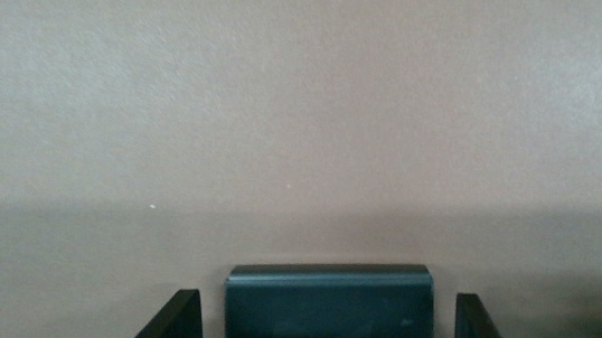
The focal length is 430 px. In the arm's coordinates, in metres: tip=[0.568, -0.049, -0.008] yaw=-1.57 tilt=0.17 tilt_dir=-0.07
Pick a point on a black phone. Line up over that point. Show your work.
Black phone: pixel (328, 335)
Going straight down, the gripper lands at: (332, 303)
Error right in the image ≈ 0.000 m
Error up in the image ≈ -0.007 m
Image right, in the arm's axes = (cos(yaw), sin(yaw)) = (cos(-1.57), sin(-1.57)) = (0.001, -1.000)
Image up, in the arm's axes = (-sin(yaw), cos(yaw)) = (1.000, 0.001)
Move = error right × image right + error up × image up = 0.000 × (0.001, -1.000) + (-0.007) × (1.000, 0.001) = (-0.007, 0.000) m
Target = tip + move = (0.568, -0.049) + (-0.007, 0.000) = (0.561, -0.049) m
Length of the move = √((-0.007)² + 0.000²) = 0.007 m
Lined up before the move (within 0.02 m)? 0.007 < 0.02, so yes
